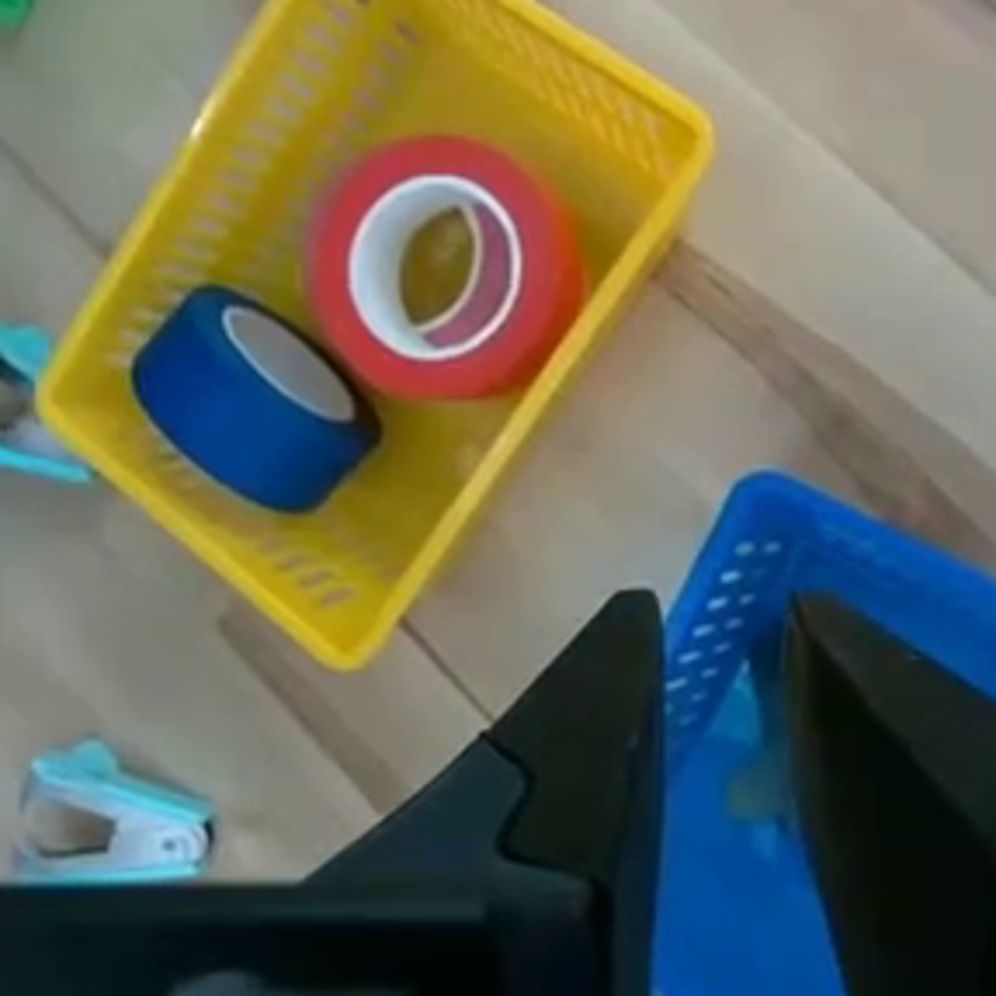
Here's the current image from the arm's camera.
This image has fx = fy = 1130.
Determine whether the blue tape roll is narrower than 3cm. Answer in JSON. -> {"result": false}
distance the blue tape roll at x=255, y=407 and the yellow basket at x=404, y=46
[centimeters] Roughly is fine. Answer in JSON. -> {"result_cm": 11}
